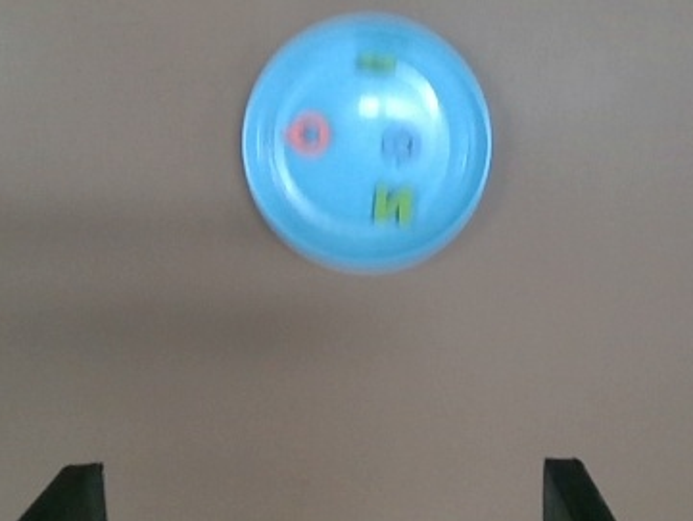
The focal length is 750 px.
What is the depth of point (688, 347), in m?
0.628
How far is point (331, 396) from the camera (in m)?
0.635
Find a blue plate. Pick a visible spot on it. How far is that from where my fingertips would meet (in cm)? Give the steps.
Where the fingertips would meet: at (324, 473), depth: about 16.4 cm
Blue plate: at (365, 141), depth: about 61.0 cm
Ahead = object depth - fingertip depth = 61.0 - 16.4 = 44.6 cm
Right of the fingertips: about 0.5 cm
Down from the fingertips: about -11.0 cm
Distance = sqrt(ahead^2 + right^2 + down^2) = sqrt(44.6^2 + 0.5^2 + (-11.0)^2) = 45.9 cm
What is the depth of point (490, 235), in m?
0.620
